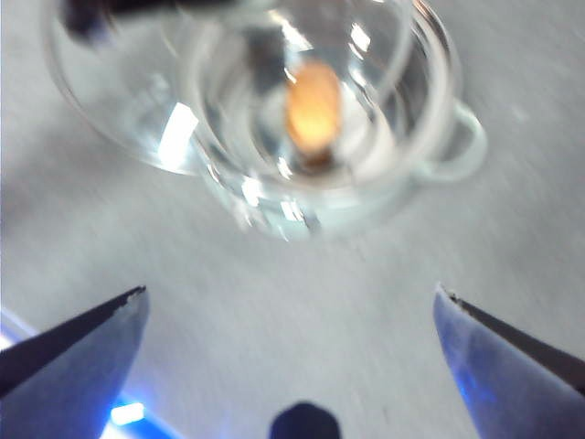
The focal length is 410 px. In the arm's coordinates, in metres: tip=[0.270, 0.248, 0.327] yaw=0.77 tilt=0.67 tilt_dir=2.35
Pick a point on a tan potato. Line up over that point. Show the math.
Tan potato: pixel (313, 107)
Going straight down, the gripper lands at: (296, 331)
Gap right in the image ≈ 0.012 m
Gap up in the image ≈ 0.199 m
Image right, in the arm's axes = (cos(yaw), sin(yaw)) = (cos(0.77), sin(0.77)) = (0.718, 0.696)
Image up, in the arm's axes = (-sin(yaw), cos(yaw)) = (-0.696, 0.718)
Move = gap right · image right + gap up · image up = 0.012 · (0.718, 0.696) + 0.199 · (-0.696, 0.718) = (-0.130, 0.151) m
Goal = tip + move = (0.270, 0.248) + (-0.130, 0.151) = (0.140, 0.399) m
Length of the move = √((-0.130)² + 0.151²) = 0.199 m
Lined up before moving (within 0.02 m)? 0.199 ≥ 0.02, so no
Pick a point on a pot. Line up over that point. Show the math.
Pot: pixel (448, 155)
Going straight down, the gripper lands at: (296, 331)
Gap right in the image ≈ 0.172 m
Gap up in the image ≈ 0.197 m
Image right, in the arm's axes = (cos(yaw), sin(yaw)) = (cos(0.77), sin(0.77)) = (0.718, 0.696)
Image up, in the arm's axes = (-sin(yaw), cos(yaw)) = (-0.696, 0.718)
Move = gap right · image right + gap up · image up = 0.172 · (0.718, 0.696) + 0.197 · (-0.696, 0.718) = (-0.014, 0.261) m
Goal = tip + move = (0.270, 0.248) + (-0.014, 0.261) = (0.256, 0.509) m
Length of the move = √((-0.014)² + 0.261²) = 0.261 m
Lined up before moving (within 0.02 m)? 0.261 ≥ 0.02, so no
